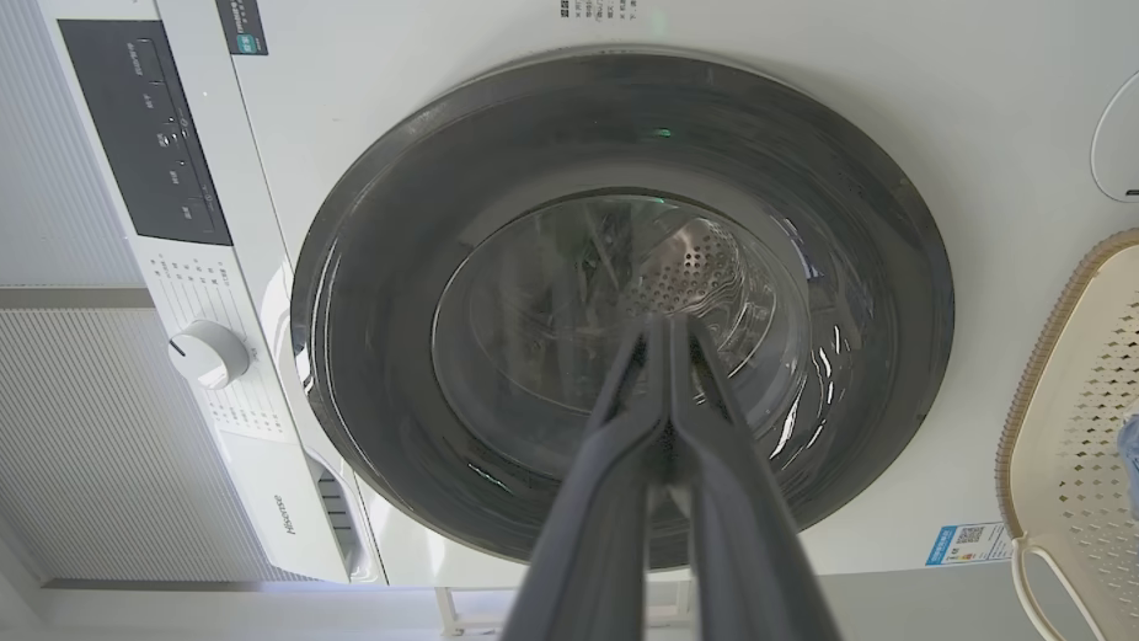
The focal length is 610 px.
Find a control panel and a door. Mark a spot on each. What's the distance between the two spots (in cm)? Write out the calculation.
Control panel: pixel (145, 134), depth ≈ 38.5 cm
Door: pixel (380, 282), depth ≈ 39.5 cm
Difference across the image ≈ 18.0 cm
Depth difference = 39.5 - 38.5 = 1.0 cm
Straight-line distance = √(difference across the image² + depth difference²) = √(18.0² + 1.0²) = 18.0 cm
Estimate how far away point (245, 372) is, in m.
0.470
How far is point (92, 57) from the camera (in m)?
0.363
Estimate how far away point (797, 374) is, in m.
0.482
